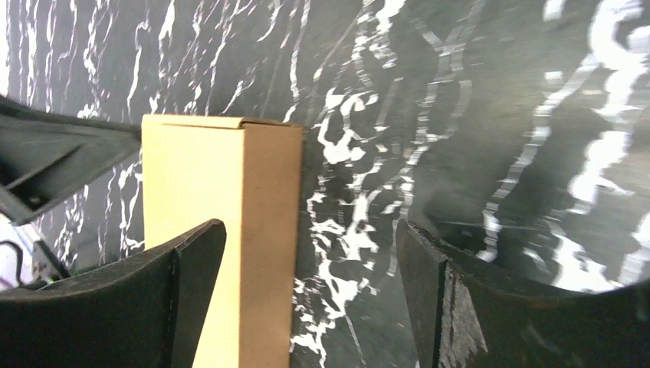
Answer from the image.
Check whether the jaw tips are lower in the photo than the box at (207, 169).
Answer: Yes.
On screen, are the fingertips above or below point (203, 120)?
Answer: The fingertips appear below point (203, 120) in the frame.
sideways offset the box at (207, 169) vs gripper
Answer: From here, 56 millimeters left.
